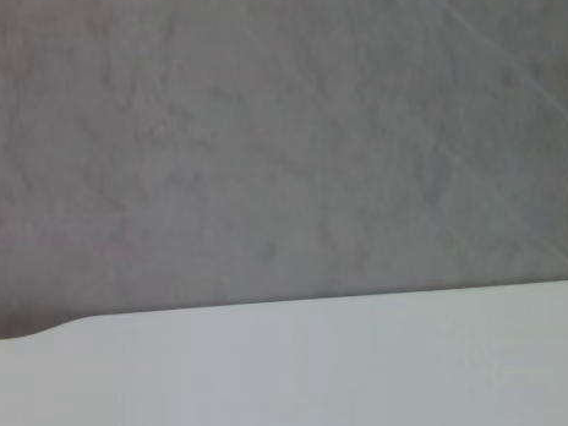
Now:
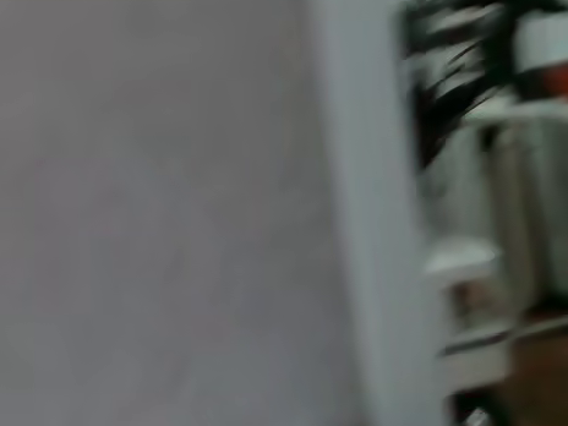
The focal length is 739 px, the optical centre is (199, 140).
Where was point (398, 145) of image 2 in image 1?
out of view
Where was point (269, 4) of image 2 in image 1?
out of view
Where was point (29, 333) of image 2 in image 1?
[243, 160]
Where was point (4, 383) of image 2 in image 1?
[215, 205]
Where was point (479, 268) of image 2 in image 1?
out of view
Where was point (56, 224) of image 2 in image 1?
[279, 54]
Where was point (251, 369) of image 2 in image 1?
[465, 221]
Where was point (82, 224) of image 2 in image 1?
[305, 56]
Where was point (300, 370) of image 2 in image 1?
[518, 228]
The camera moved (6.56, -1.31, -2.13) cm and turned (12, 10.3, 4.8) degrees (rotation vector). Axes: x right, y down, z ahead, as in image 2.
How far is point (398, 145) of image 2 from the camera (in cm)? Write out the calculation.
Same point in image 1: out of view, so can't triangulate
Estimated depth ≈ 57.7 cm
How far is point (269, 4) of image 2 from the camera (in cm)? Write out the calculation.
Same point in image 1: out of view, so can't triangulate
Estimated depth ≈ 56.0 cm
